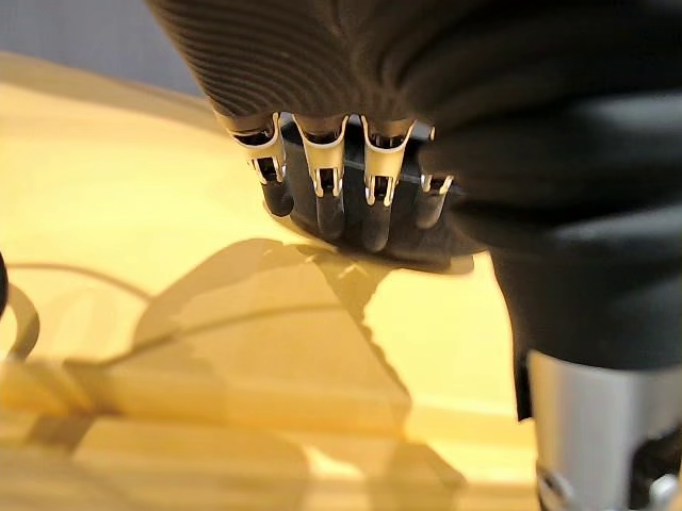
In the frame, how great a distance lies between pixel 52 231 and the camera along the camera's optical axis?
0.13m

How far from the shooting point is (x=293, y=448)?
9.6cm

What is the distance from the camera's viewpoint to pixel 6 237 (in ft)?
0.39

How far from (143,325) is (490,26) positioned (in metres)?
0.12

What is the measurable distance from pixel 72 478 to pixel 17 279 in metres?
0.08

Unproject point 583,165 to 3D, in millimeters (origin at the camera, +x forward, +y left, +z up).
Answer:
(43, -31, 13)

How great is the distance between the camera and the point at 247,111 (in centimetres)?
9.2

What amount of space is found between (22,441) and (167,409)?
0.03 metres

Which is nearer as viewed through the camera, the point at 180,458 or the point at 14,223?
the point at 180,458

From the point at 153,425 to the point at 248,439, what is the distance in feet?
0.08

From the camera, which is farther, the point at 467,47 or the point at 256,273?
the point at 256,273

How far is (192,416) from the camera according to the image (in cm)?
9.1

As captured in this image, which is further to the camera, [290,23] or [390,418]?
[390,418]

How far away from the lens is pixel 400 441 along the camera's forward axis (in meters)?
0.10

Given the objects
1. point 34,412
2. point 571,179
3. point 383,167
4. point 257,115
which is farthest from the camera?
point 383,167

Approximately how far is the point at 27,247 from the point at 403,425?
14.9 centimetres

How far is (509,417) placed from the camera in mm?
109

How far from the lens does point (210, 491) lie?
0.251 feet

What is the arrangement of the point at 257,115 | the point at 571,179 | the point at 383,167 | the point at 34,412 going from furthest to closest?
the point at 383,167, the point at 257,115, the point at 34,412, the point at 571,179

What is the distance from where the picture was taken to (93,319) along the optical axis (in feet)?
0.34

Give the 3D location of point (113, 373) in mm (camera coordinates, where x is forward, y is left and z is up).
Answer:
(82, 60, -27)

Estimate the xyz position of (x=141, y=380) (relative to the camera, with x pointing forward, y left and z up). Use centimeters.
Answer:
(8.5, 5.5, -3.0)

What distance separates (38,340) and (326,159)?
11.1 centimetres
